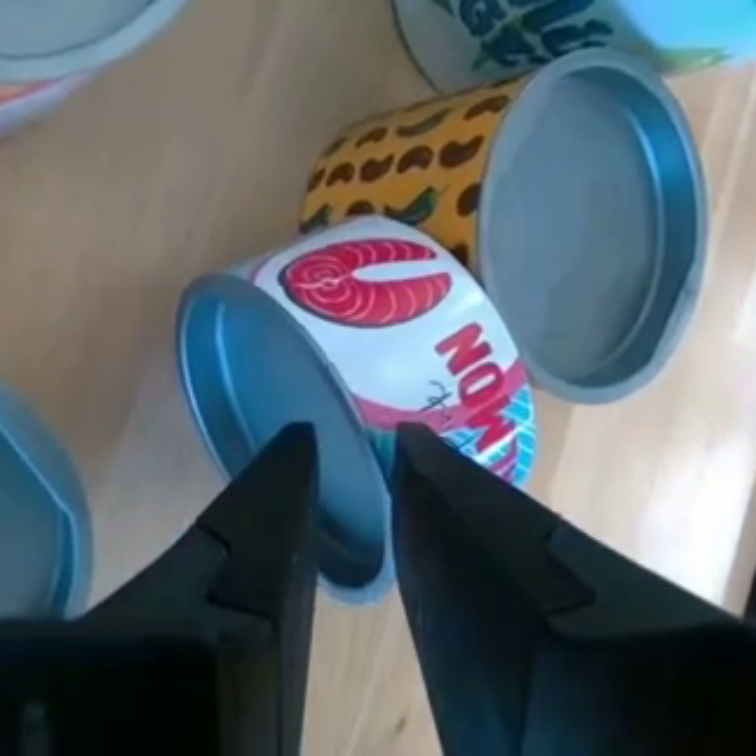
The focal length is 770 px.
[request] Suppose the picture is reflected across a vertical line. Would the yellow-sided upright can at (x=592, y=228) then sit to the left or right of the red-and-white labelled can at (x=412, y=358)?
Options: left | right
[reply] left
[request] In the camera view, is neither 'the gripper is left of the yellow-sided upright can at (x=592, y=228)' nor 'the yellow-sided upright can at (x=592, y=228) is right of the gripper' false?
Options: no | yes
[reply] yes
